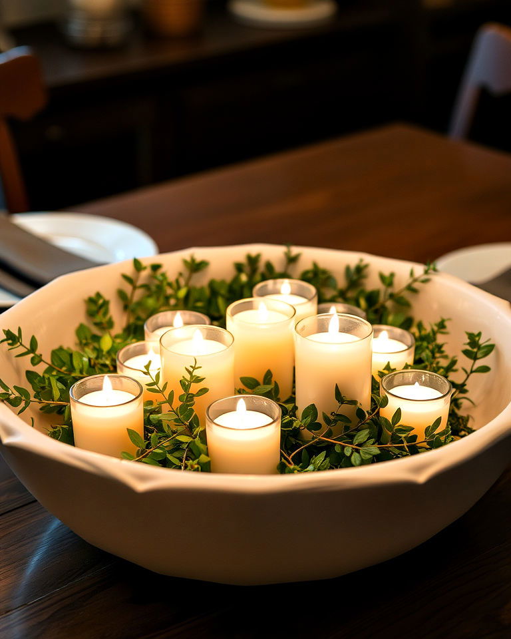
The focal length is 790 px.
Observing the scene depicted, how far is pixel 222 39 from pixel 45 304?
211 cm

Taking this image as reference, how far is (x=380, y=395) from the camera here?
0.66m

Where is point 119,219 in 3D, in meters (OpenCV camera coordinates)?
(-0.23, -0.17, 1.30)

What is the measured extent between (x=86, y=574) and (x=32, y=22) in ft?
8.58

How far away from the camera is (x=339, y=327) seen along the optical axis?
70 centimetres

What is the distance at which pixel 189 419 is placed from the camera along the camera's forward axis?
614 mm

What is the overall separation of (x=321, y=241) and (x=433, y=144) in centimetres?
53

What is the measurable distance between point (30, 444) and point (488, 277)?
744mm

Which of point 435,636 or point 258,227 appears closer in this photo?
point 435,636

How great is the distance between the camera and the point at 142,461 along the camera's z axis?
1.93 ft

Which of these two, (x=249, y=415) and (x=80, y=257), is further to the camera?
(x=80, y=257)

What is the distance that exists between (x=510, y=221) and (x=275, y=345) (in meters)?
0.75

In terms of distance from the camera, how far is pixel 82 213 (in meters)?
1.32

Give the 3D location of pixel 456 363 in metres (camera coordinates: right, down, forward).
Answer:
(0.19, 0.04, 0.76)

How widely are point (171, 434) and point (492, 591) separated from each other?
10.7 inches

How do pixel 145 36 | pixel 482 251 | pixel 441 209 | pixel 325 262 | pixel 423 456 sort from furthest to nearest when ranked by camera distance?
pixel 145 36
pixel 441 209
pixel 482 251
pixel 325 262
pixel 423 456

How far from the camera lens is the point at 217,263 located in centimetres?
86

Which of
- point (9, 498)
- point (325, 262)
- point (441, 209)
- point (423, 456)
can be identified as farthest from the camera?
point (441, 209)

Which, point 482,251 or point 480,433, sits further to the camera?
point 482,251

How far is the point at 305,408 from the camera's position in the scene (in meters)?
0.64

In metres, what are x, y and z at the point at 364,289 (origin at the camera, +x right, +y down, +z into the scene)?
(0.12, -0.03, 0.85)

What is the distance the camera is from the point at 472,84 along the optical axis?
1.80 metres

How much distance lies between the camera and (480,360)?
754 mm
